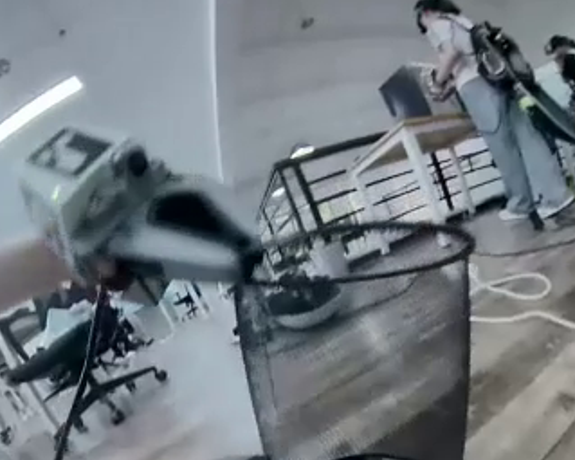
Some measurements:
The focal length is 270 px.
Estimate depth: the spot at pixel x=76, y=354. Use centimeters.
101.9 centimeters.

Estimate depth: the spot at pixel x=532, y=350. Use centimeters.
34.0 centimeters.

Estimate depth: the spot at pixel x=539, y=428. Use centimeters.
19.4 centimeters.

